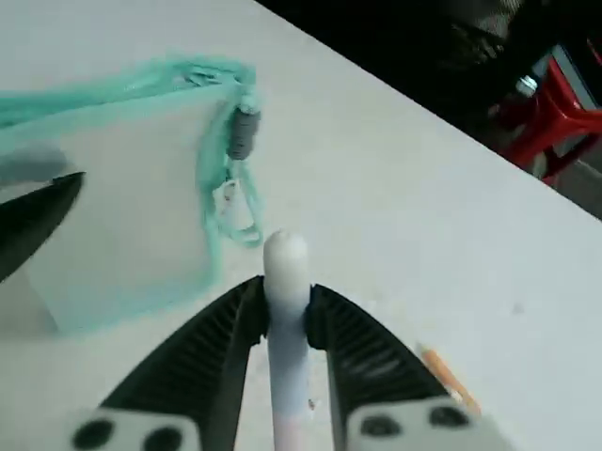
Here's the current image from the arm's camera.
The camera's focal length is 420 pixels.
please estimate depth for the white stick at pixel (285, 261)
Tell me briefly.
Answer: From the lens, the white stick at pixel (285, 261) is about 12 centimetres away.
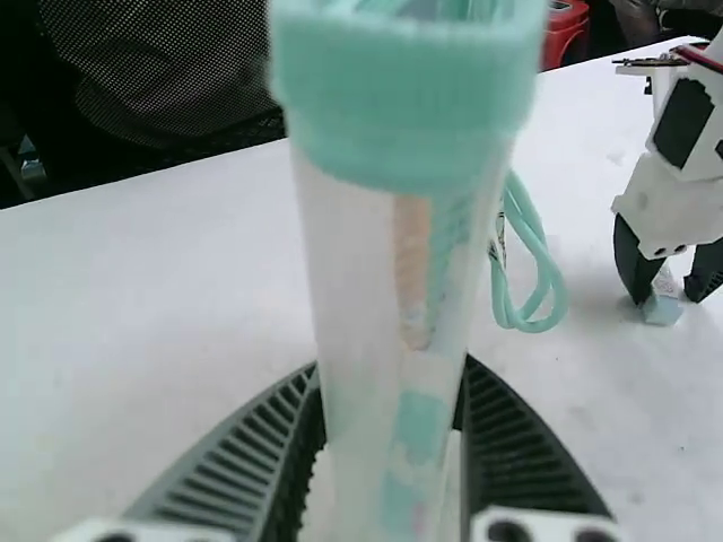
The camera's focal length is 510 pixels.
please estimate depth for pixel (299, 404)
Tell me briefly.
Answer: From the lens, pixel (299, 404) is about 11 centimetres away.
